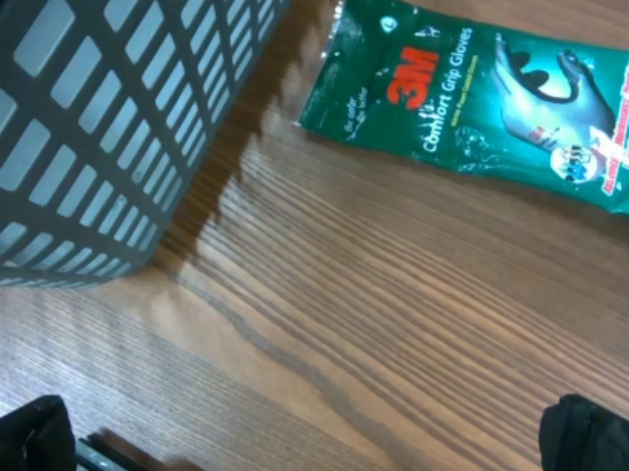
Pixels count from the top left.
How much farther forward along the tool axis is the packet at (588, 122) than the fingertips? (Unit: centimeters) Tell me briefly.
Estimated 30.4 cm.
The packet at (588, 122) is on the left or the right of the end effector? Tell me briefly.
I'd say right.
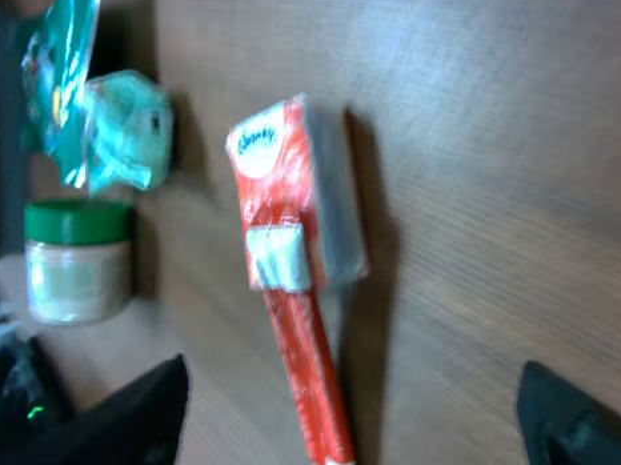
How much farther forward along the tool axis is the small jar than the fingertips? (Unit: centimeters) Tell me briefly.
Estimated 19.0 cm.
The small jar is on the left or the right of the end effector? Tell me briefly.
I'd say left.
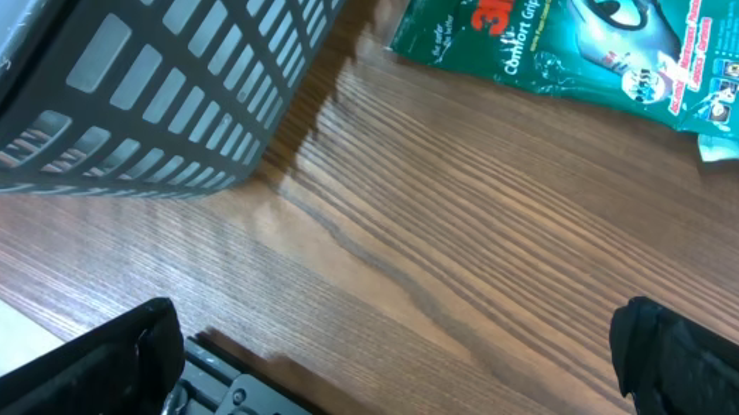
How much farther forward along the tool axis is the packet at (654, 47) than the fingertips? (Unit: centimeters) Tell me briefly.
Estimated 30.4 cm.
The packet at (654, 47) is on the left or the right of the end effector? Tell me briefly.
I'd say right.
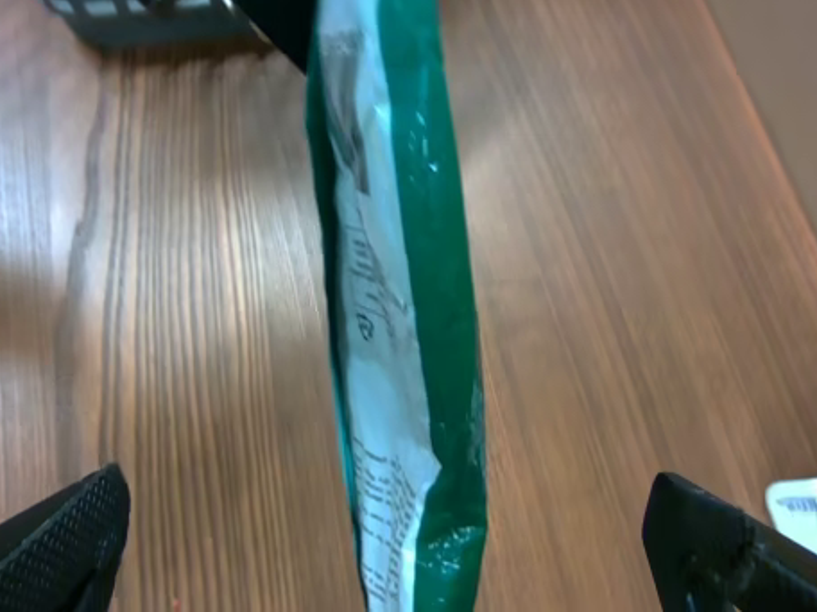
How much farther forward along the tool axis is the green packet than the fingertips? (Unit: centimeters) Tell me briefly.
Estimated 3.5 cm.
